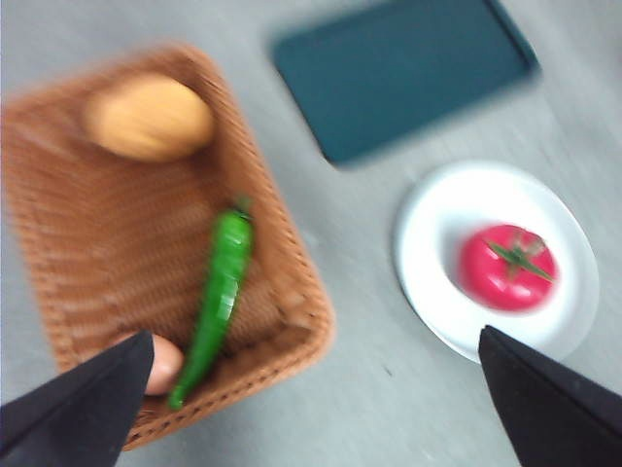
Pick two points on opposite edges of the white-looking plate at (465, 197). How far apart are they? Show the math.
Real span ≈ 19.0 cm
Opposite edges: (397, 265), (594, 258)
Span in pixels = √((594 - 397)² + (265 - 258)²) = 197 px
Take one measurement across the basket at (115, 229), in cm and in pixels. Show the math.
Real span ≈ 29.9 cm
Opposite edges: (75, 78), (226, 406)
Span in pixels = √((226 - 75)² + (406 - 78)²) = 361 px
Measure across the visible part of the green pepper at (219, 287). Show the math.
Real span ≈ 15.1 cm
Opposite edges: (192, 388), (241, 208)
Span in pixels = √((241 - 192)² + (388 - 208)²) = 187 px
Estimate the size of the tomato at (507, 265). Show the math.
Real span ≈ 7.1 cm
Opposite edges: (492, 307), (521, 228)
Span in pixels = √((521 - 492)² + (307 - 228)²) = 84 px
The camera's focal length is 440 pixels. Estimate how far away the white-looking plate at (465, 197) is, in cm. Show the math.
Distance from the camera = focal length × real span / span in pixels = 440 × 19.0 / 197 = 42.4 cm
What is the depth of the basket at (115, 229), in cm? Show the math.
Distance from the camera = focal length × real span / span in pixels = 440 × 29.9 / 361 = 36.4 cm
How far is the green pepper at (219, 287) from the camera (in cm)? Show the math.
Distance from the camera = focal length × real span / span in pixels = 440 × 15.1 / 187 = 35.5 cm
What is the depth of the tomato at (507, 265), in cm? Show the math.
Distance from the camera = focal length × real span / span in pixels = 440 × 7.1 / 84 = 37.2 cm
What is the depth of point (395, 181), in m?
0.45
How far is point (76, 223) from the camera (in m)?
0.39
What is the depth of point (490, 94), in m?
0.48
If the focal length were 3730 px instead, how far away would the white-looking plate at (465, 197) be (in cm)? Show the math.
Distance from the camera = focal length × real span / span in pixels = 3730 × 19.0 / 197 = 359.7 cm
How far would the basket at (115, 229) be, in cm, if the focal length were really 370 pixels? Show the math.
Distance from the camera = focal length × real span / span in pixels = 370 × 29.9 / 361 = 30.6 cm
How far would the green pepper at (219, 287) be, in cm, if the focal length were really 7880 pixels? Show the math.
Distance from the camera = focal length × real span / span in pixels = 7880 × 15.1 / 187 = 636.3 cm
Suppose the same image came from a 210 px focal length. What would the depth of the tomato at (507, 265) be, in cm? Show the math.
Distance from the camera = focal length × real span / span in pixels = 210 × 7.1 / 84 = 17.8 cm
